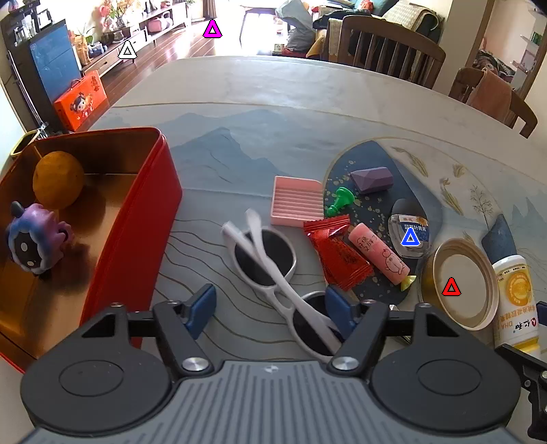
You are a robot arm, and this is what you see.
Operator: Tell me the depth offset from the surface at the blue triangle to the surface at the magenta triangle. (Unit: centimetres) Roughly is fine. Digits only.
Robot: 268
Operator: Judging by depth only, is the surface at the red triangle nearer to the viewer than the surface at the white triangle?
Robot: yes
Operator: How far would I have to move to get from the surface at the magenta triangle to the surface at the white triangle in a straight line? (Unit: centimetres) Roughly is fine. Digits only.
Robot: 157
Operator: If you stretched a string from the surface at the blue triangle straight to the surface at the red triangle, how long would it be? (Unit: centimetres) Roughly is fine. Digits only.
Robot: 5
